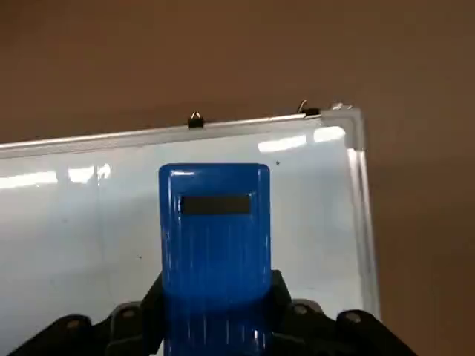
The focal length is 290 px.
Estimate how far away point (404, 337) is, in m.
0.325
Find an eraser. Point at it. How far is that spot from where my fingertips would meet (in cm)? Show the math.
Where the fingertips would meet: pixel (222, 279), depth ≈ 15.6 cm
Eraser: pixel (216, 231), depth ≈ 12.5 cm
Forward = object depth - fingertip depth = 12.5 - 15.6 = -3.1 cm
Right of the fingertips ≈ -0.1 cm
Down from the fingertips ≈ -3.2 cm
Straight-line distance = sqrt(forward^2 + right^2 + down^2) = sqrt((-3.1)^2 + (-0.1)^2 + (-3.2)^2) = 4.5 cm
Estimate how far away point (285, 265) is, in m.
0.308
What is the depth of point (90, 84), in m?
0.296
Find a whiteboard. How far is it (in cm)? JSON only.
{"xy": [75, 223], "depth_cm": 29.1}
